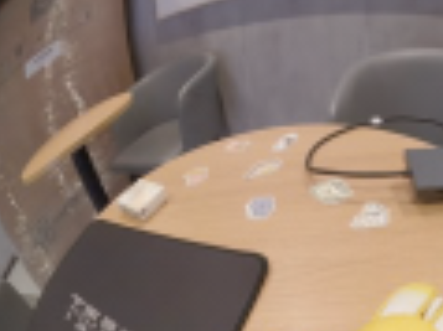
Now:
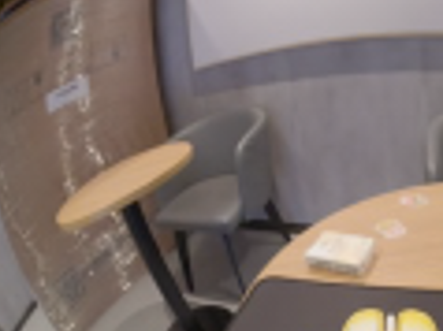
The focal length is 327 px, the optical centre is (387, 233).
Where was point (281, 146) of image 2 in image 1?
[232, 89]
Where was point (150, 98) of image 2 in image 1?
[118, 50]
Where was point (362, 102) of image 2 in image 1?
[306, 44]
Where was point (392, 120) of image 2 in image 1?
[335, 63]
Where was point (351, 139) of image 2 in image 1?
[296, 81]
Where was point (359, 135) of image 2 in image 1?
[303, 77]
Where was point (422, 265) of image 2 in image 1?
[190, 215]
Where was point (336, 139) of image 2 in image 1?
[282, 81]
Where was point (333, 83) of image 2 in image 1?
[279, 26]
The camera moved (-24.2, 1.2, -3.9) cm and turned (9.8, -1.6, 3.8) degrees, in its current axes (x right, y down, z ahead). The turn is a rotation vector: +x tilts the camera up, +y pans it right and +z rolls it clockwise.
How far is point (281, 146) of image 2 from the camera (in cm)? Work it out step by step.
Match in image 1: (232, 89)
Lens distortion: too large to triangulate
Depth by eye ≈ 155.8 cm
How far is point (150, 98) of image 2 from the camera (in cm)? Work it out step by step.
Match in image 1: (118, 50)
Lens distortion: too large to triangulate
Depth by eye ≈ 133.1 cm
